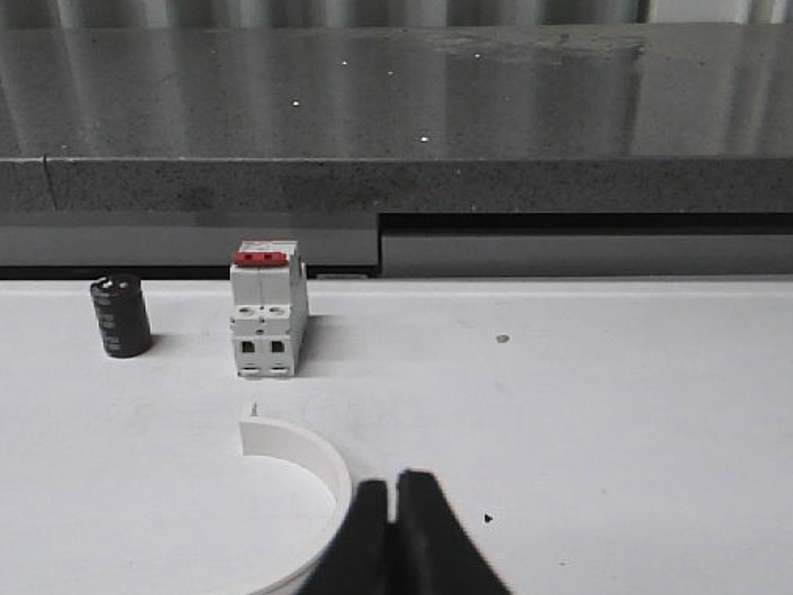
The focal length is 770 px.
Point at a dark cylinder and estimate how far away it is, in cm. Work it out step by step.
Location: (116, 295)
Endpoints: (112, 274), (129, 356)
Size in the image = sqrt((129 - 112)^2 + (356 - 274)^2) = 84 px
True size: about 5.2 cm
Depth = focal length * true size / size in the image = 770 * 5.2 / 84 = 47.7 cm
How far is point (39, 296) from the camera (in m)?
0.572
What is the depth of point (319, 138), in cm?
56.9
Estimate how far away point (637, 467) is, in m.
0.392
